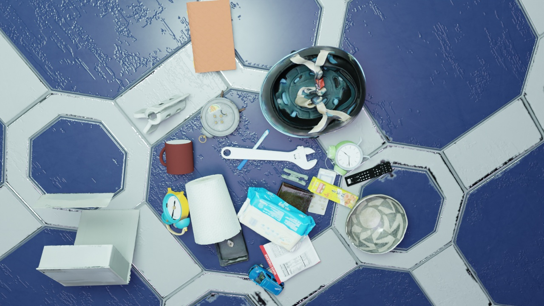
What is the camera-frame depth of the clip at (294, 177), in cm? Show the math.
Edge pixels: (283, 169), (307, 178)
True size across the view ≈ 7.6 cm
Size in pixels = √((307 − 283)² + (178 − 169)²) = 26 px
Focal length ≈ 390 px
Depth = focal length × true size / size in pixels = 390 × 7.6 / 26 = 114.0 cm
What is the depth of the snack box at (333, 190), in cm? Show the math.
Edge pixels: (309, 183), (355, 202)
True size across the view ≈ 14.5 cm
Size in pixels = √((355 − 309)² + (202 − 183)²) = 50 px
Depth = focal length × true size / size in pixels = 390 × 14.5 / 50 = 113.1 cm
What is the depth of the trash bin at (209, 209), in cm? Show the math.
Edge pixels: (204, 176), (219, 242)
True size across the view ≈ 18.6 cm
Size in pixels = √((219 − 204)² + (242 − 176)²) = 68 px
Depth = focal length × true size / size in pixels = 390 × 18.6 / 68 = 106.7 cm
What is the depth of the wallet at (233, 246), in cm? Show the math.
Edge pixels: (240, 230), (247, 259)
True size across the view ≈ 8.8 cm
Size in pixels = √((247 − 240)² + (259 − 230)²) = 30 px
Depth = focal length × true size / size in pixels = 390 × 8.8 / 30 = 114.4 cm
